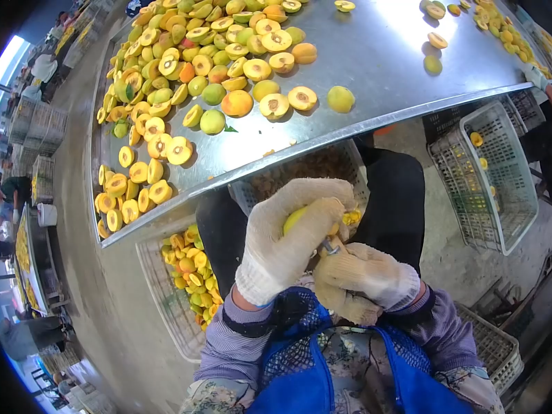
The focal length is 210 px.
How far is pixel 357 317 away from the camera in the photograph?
0.171 m

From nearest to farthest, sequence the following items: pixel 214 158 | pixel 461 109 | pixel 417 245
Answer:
pixel 417 245 → pixel 214 158 → pixel 461 109

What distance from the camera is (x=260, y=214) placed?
0.565 ft

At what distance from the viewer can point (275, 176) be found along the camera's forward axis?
72.3 cm

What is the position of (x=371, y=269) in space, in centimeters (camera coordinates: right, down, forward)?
(8.1, 5.5, 16.5)

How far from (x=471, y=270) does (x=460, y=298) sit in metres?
0.136

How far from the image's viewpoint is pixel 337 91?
378 mm

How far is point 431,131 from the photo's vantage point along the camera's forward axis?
67.3 centimetres

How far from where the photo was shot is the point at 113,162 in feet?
1.804

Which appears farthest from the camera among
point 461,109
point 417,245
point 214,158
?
point 461,109

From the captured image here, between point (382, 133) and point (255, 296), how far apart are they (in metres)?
0.807

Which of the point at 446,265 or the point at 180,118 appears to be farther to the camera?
the point at 446,265

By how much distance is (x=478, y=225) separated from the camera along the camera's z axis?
519mm

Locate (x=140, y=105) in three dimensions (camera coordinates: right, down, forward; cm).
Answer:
(-40.3, -28.7, 47.6)

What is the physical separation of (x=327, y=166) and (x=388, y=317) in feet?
1.883

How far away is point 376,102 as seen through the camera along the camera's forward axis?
1.287 feet

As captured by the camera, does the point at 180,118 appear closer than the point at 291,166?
Yes

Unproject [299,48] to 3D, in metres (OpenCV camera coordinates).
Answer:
(0.047, -0.369, 0.394)

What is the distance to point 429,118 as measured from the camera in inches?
26.80

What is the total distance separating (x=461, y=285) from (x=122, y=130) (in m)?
1.447

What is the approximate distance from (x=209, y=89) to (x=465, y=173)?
0.848 m

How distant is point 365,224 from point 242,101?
37.4 cm
